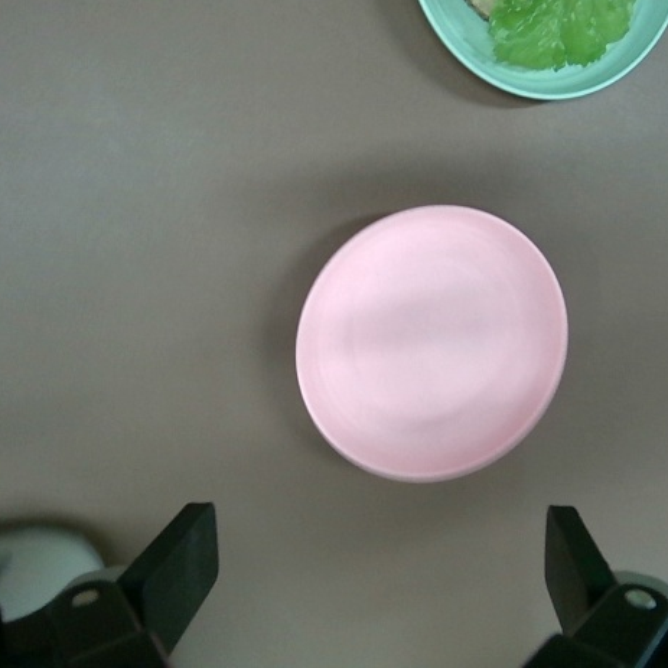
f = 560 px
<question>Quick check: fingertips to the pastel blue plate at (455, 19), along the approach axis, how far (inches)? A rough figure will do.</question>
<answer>Something like 9 in.</answer>
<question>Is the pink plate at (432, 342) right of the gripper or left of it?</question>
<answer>Right, that's it.</answer>
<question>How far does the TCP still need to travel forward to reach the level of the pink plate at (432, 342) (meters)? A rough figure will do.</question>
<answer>0.26 m forward.</answer>
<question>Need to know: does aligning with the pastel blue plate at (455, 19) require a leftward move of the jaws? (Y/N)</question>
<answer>N</answer>
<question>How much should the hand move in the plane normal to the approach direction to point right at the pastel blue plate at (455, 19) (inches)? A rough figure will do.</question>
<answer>Move 1 in right and 10 in up.</answer>
